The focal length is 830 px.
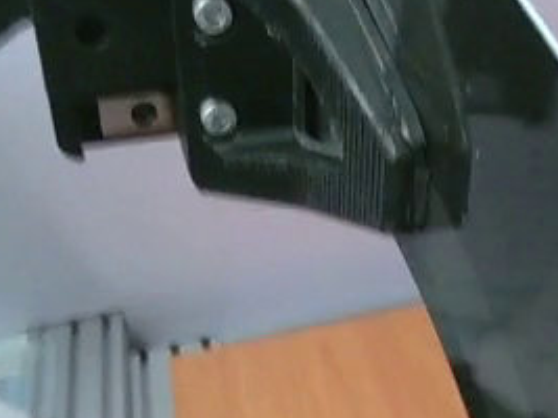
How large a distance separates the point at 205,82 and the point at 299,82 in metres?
0.02

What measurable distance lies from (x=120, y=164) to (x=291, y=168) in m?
0.62

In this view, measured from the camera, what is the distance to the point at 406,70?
11.7cm

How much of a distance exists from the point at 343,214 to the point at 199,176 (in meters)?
0.05

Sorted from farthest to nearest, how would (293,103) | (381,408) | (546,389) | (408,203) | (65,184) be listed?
(65,184) → (381,408) → (293,103) → (408,203) → (546,389)

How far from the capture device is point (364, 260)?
84.3cm

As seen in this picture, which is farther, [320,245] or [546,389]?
[320,245]

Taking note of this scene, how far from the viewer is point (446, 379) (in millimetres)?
696

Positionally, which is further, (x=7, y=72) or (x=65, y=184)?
(x=65, y=184)

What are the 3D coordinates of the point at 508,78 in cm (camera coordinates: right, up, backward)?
(2.7, 1.5, -9.4)

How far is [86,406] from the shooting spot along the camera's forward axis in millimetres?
723

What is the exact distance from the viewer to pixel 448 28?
0.11 meters

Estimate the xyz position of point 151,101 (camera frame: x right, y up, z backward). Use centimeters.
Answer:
(-2.8, 2.4, -19.0)

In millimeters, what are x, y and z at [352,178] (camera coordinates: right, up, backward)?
(11, 4, -123)

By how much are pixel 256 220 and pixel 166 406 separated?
19.5 cm

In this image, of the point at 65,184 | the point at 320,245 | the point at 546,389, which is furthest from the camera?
the point at 320,245

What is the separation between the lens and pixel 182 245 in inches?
31.50

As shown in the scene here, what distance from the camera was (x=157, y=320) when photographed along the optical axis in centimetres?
84.3

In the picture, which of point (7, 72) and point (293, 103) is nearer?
point (293, 103)

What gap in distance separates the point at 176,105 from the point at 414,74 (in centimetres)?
8.8

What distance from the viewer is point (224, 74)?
0.16 m

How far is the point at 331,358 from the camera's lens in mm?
737

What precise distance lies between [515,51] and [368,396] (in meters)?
0.63
